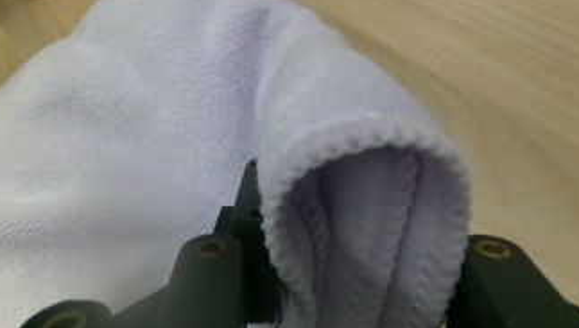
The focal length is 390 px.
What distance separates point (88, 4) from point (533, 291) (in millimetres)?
320

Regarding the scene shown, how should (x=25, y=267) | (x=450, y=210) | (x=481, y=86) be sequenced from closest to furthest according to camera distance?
(x=450, y=210) → (x=25, y=267) → (x=481, y=86)

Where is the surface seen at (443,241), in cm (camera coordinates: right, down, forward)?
(2.7, 1.3, 6.8)

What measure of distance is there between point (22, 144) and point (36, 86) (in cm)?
2.7

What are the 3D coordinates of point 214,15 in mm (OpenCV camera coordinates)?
(-32, -63, 165)

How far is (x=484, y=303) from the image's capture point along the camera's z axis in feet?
0.196

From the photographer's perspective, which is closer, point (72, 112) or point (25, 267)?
point (25, 267)

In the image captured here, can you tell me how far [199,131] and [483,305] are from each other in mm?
127

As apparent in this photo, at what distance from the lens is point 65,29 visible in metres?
0.278

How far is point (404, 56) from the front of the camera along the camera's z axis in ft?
0.558

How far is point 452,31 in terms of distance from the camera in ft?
0.552

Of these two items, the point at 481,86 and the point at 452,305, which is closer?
the point at 452,305

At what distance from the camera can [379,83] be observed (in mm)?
72

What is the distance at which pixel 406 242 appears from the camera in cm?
7.3

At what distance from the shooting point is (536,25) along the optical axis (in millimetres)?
156

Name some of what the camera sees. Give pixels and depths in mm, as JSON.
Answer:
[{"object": "towel", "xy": [94, 128], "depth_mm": 163}]

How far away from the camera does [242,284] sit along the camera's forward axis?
65mm

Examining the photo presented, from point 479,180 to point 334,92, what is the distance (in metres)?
0.090
